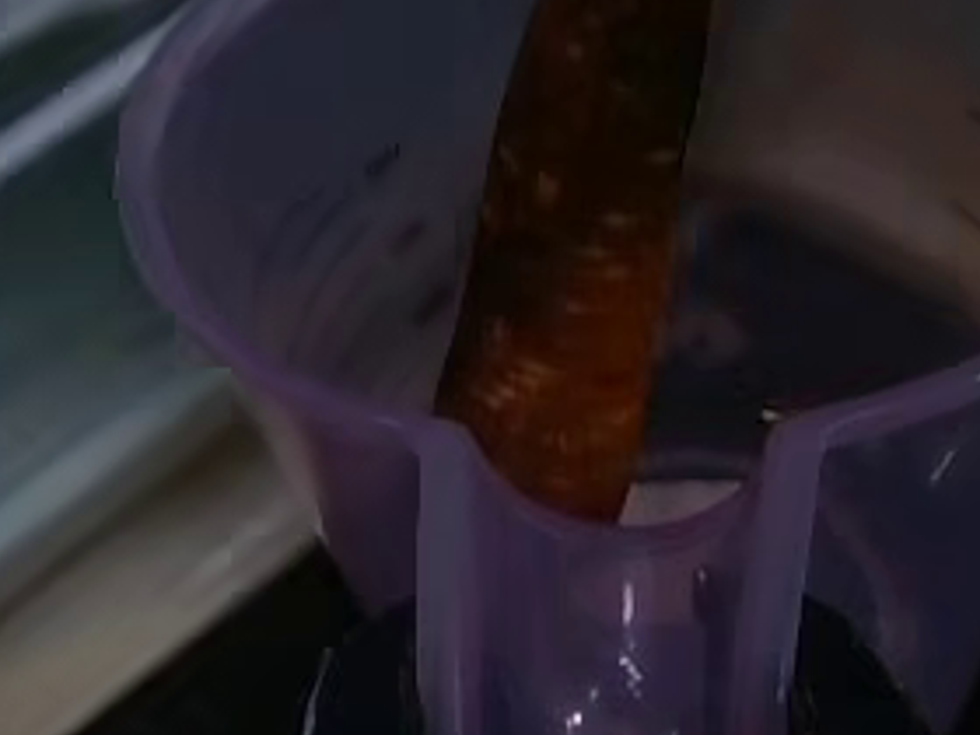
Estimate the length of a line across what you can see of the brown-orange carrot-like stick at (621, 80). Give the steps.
Actual span ~ 1.6 cm
Edge pixels: (514, 60), (696, 95)
Span in pixels = sqrt((696 - 514)**2 + (95 - 60)**2) = 185 px
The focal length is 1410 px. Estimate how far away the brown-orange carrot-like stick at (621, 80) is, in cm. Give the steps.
Depth = focal length * actual span / span in pixels = 1410 * 1.6 / 185 = 12.2 cm
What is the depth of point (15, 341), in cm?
51.1
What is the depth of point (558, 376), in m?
0.127
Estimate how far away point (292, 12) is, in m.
0.134
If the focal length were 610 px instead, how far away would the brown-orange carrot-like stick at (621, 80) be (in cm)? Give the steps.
Depth = focal length * actual span / span in pixels = 610 * 1.6 / 185 = 5.3 cm
